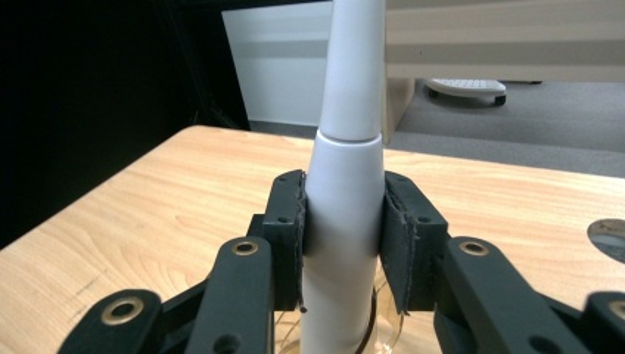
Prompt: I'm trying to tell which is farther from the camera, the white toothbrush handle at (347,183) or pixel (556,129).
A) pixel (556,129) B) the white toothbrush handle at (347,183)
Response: A)

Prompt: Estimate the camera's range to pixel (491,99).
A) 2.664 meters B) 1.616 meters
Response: B)

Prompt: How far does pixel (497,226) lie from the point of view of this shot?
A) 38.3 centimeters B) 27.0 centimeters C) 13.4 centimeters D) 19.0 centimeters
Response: B)

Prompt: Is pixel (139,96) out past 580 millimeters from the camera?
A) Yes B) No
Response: A)

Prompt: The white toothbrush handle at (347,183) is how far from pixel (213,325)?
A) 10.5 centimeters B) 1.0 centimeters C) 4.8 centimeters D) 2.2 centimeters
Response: C)

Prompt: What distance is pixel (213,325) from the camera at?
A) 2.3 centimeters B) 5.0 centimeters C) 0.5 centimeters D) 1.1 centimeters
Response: B)

